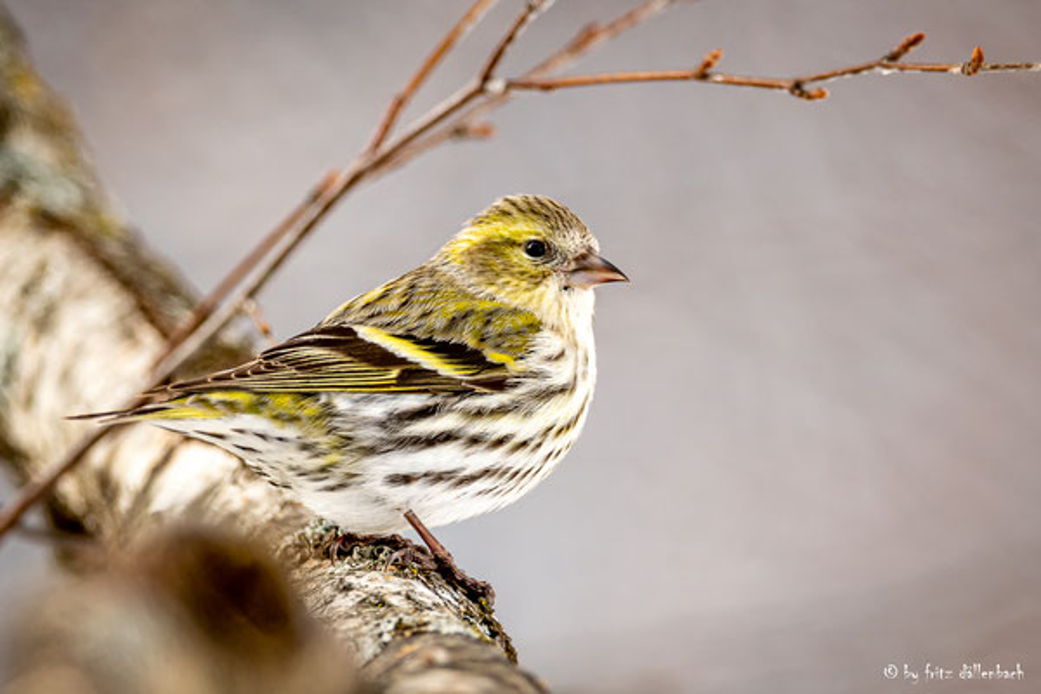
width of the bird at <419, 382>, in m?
0.049 metres.
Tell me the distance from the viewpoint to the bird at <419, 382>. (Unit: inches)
11.4 inches.
